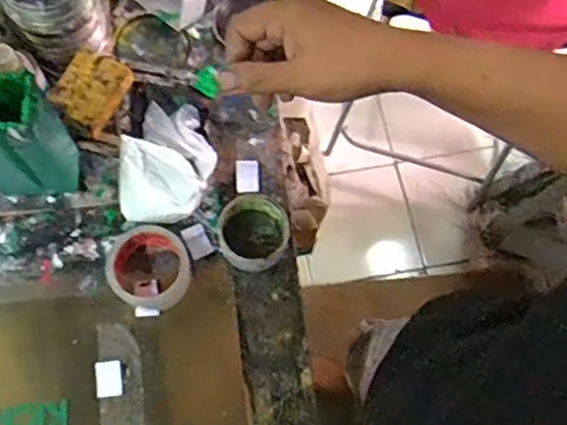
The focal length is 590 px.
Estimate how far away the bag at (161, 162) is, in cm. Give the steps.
Edge pixels: (154, 101), (154, 223)
Real span ≈ 15.0 cm
Span in the image = 223 - 101 = 122 px
Distance from the camera = focal length · real span / span in the image = 590 · 15.0 / 122 = 72.5 cm
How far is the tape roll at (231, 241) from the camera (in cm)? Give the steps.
Edge pixels: (253, 193), (253, 273)
Real span ≈ 9.5 cm
Span in the image = 273 - 193 = 80 px
Distance from the camera = focal length · real span / span in the image = 590 · 9.5 / 80 = 70.1 cm
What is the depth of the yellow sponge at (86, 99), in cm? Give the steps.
Edge pixels: (114, 57), (70, 122)
Real span ≈ 9.7 cm
Span in the image = √((114 - 70)² + (122 - 57)²) = 78 px
Distance from the camera = focal length · real span / span in the image = 590 · 9.7 / 78 = 73.4 cm
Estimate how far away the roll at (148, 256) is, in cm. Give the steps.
Edge pixels: (148, 224), (148, 310)
Real span ≈ 9.8 cm
Span in the image = 310 - 224 = 86 px
Distance from the camera = focal length · real span / span in the image = 590 · 9.8 / 86 = 67.2 cm
